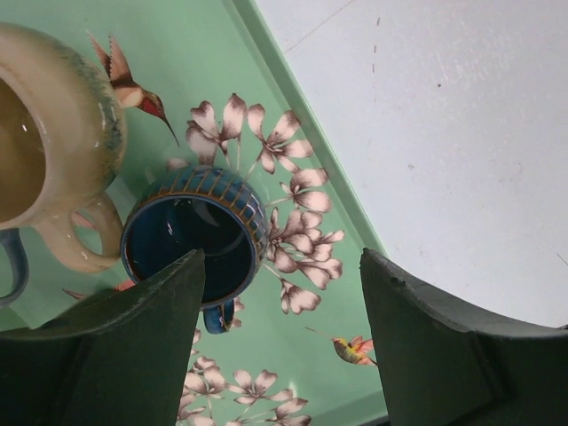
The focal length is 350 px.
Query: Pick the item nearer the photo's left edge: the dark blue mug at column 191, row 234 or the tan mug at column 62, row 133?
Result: the tan mug
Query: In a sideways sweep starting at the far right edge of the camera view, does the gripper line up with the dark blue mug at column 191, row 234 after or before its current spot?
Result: after
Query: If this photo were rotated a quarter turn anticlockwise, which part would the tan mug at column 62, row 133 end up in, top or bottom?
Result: bottom
